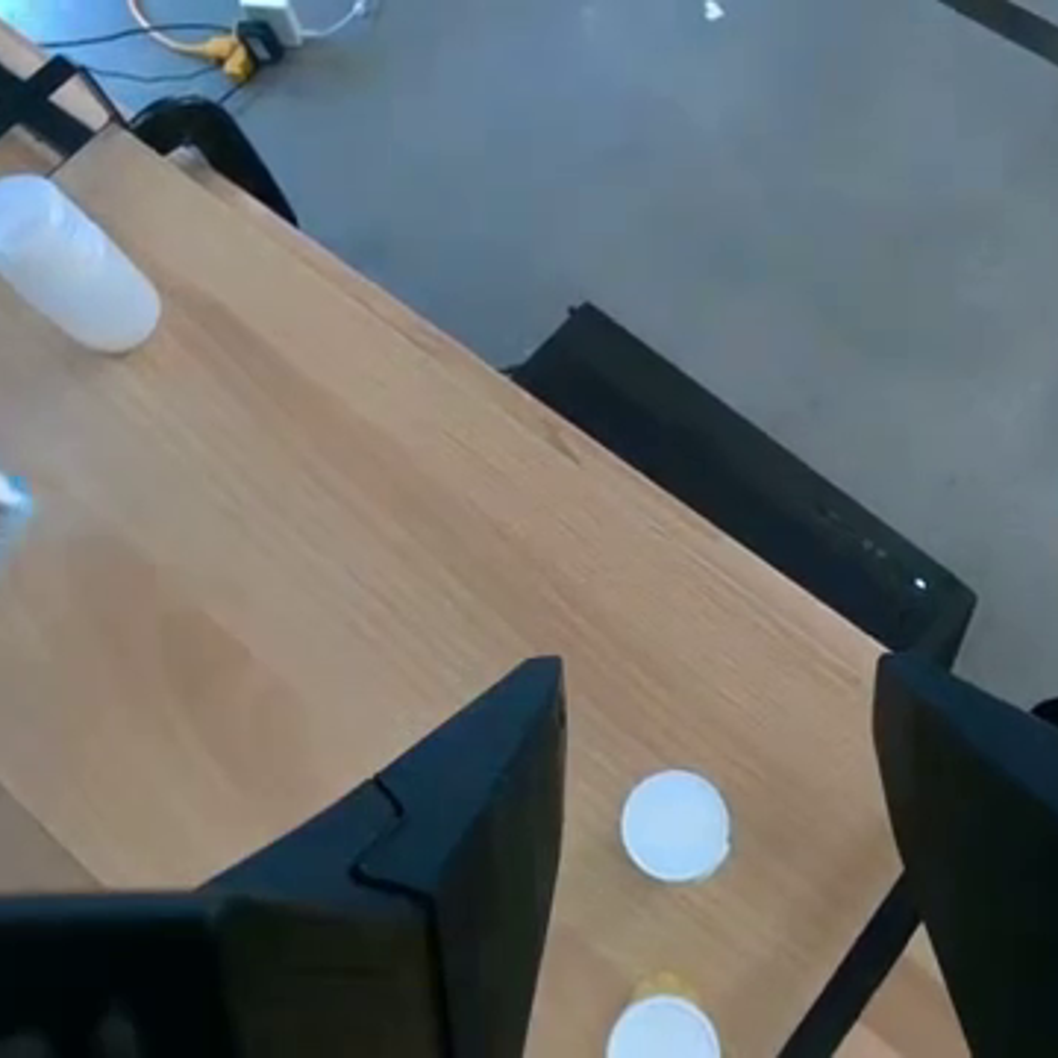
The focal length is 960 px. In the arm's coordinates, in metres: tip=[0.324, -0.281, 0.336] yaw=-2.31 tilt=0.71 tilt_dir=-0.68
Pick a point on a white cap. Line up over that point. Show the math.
White cap: pixel (674, 821)
Going straight down, the gripper lands at: (715, 790)
Offset right in the picture ≈ -0.010 m
Offset up in the picture ≈ -0.007 m
Picture right, in the arm's axes = (cos(yaw), sin(yaw)) = (cos(-2.31), sin(-2.31)) = (-0.674, -0.739)
Picture up, in the arm's axes = (-sin(yaw), cos(yaw)) = (0.739, -0.674)
Move = offset right × picture right + offset up × picture up = -0.010 × (-0.674, -0.739) + (-0.007) × (0.739, -0.674) = (0.002, 0.012) m
Target = tip + move = (0.324, -0.281) + (0.002, 0.012) = (0.326, -0.269) m
Length of the move = √(0.002² + 0.012²) = 0.012 m
Already lined up (within 0.02 m)? 0.012 < 0.02, so yes
